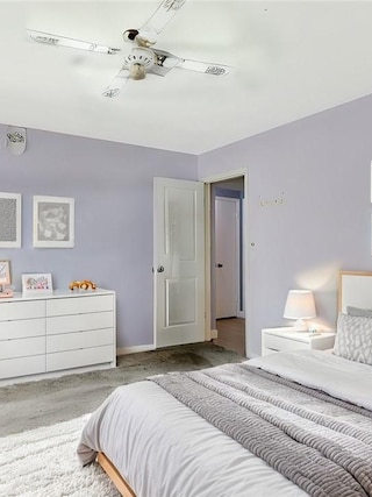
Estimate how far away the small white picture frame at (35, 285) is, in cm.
378.7
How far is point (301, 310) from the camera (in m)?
3.29
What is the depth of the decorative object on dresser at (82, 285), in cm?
401.2
